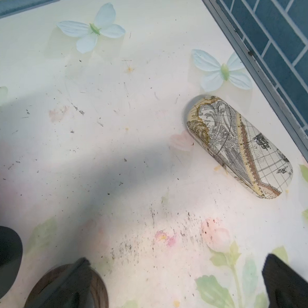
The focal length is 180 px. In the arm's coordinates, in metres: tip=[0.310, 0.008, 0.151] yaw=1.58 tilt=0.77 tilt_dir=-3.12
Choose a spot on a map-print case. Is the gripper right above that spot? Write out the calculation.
Map-print case: pixel (239, 146)
Going straight down, the gripper lands at: (173, 240)
Error right in the image ≈ 0.086 m
Error up in the image ≈ 0.108 m
Image right, in the arm's axes = (cos(yaw), sin(yaw)) = (cos(1.58), sin(1.58)) = (-0.009, 1.000)
Image up, in the arm's axes = (-sin(yaw), cos(yaw)) = (-1.000, -0.009)
Move = error right * image right + error up * image up = 0.086 * (-0.009, 1.000) + 0.108 * (-1.000, -0.009) = (-0.109, 0.085) m
Target = tip + move = (0.310, 0.008) + (-0.109, 0.085) = (0.201, 0.093) m
Distance to move = sqrt((-0.109)^2 + 0.085^2) = 0.138 m
Lined up (within 0.02 m)? 0.138 >= 0.02, so no
